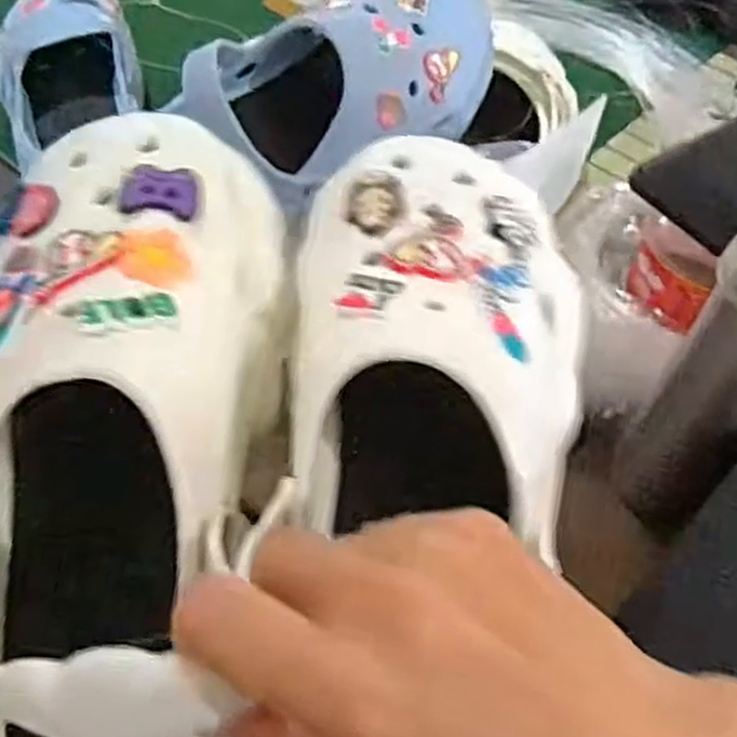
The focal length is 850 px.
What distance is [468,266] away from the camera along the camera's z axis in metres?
0.315

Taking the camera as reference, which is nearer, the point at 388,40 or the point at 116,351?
the point at 116,351

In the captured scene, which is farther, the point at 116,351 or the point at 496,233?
the point at 496,233

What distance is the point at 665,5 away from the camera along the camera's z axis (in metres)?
0.886

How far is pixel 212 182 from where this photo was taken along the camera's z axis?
1.010 feet

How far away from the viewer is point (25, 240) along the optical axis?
0.297 m

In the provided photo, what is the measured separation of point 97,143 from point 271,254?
0.075 metres

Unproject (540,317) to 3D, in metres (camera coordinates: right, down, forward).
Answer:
(0.066, -0.019, 0.321)

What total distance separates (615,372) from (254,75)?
0.962 feet

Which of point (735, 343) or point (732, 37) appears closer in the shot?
point (735, 343)

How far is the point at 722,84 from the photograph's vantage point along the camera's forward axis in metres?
0.818

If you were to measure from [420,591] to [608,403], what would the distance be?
1.222ft

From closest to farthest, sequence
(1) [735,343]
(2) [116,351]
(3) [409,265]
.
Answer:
1. (2) [116,351]
2. (3) [409,265]
3. (1) [735,343]

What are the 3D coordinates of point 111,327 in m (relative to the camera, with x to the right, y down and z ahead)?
(-0.077, -0.012, 0.258)

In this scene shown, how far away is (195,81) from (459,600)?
1.206ft

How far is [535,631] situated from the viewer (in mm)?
195

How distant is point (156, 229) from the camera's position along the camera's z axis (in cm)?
29.1

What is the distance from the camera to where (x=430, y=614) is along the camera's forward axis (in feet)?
0.615

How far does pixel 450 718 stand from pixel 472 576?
0.032 m

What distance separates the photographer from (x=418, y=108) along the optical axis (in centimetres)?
53.8

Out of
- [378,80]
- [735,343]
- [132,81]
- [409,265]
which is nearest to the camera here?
[409,265]

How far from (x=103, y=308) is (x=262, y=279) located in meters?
0.073

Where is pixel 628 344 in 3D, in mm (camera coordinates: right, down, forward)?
(164, -14, 530)
